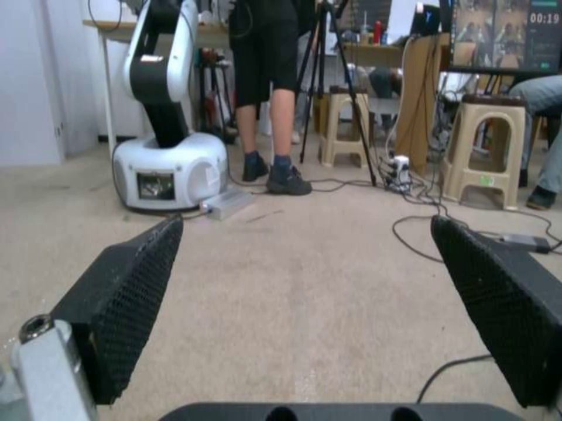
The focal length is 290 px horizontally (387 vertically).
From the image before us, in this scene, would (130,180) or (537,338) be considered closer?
(537,338)

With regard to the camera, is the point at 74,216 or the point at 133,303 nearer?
the point at 133,303

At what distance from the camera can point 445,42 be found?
138.0cm

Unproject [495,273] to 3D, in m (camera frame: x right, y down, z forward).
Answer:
(0.067, 0.015, 0.088)

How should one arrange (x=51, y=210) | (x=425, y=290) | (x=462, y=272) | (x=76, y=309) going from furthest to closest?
(x=51, y=210) → (x=425, y=290) → (x=462, y=272) → (x=76, y=309)

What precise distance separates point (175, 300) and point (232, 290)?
0.138 m

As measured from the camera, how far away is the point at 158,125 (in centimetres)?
108.9

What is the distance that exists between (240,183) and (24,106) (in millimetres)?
1057

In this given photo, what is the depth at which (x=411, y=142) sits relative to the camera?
1.773 metres

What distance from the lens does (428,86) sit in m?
1.632

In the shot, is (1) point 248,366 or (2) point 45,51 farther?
(2) point 45,51

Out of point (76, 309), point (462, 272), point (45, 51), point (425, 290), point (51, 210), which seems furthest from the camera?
point (45, 51)

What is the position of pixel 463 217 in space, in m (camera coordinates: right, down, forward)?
(0.825, 0.027, 1.271)

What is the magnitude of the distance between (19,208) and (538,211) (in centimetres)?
221.7

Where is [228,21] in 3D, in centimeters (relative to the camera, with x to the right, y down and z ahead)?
(-23.8, -63.9, 128.5)

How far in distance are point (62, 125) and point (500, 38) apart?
218.3 cm

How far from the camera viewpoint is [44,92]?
1343 millimetres

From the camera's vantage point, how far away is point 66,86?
4.898 feet

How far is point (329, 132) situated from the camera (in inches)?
66.21

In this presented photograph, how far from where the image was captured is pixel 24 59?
4.299 ft

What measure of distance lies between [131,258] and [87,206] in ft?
3.953

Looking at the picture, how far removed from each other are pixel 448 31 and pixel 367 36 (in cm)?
64.6

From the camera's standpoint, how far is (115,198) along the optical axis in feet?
3.764
